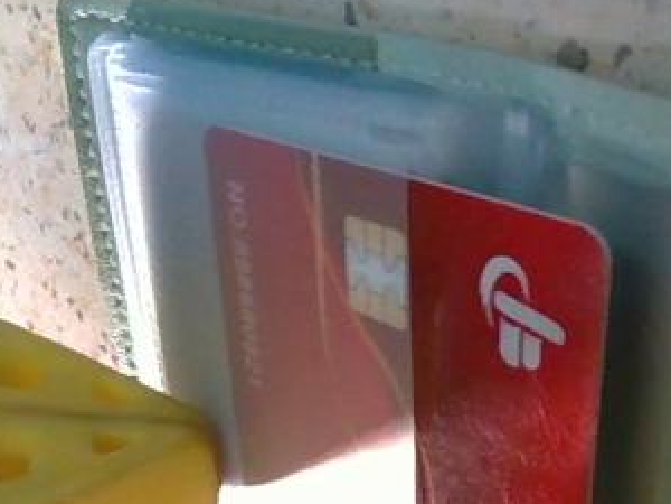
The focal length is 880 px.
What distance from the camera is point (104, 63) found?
0.124 m

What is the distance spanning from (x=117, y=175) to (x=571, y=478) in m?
0.079

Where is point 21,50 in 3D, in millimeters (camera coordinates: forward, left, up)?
(169, 55, 36)

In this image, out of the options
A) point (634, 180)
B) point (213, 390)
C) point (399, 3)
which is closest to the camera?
point (634, 180)

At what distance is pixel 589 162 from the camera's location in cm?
7.6

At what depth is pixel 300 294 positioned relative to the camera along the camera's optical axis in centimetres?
10.1

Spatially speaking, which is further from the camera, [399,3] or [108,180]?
[108,180]

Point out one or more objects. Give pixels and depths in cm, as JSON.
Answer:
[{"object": "red credit card", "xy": [497, 406], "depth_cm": 8.2}]

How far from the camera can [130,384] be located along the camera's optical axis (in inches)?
5.05

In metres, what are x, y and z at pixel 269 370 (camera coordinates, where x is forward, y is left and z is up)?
(0.111, 0.008, -0.015)

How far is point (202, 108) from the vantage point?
10.6cm

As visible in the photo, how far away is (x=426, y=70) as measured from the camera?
9.2 cm

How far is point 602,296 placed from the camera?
0.069m

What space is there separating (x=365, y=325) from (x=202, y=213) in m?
0.029

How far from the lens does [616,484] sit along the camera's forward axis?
0.080 meters

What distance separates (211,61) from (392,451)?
4.9cm

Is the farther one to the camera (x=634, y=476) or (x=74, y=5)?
(x=74, y=5)

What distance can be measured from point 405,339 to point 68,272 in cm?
11.0
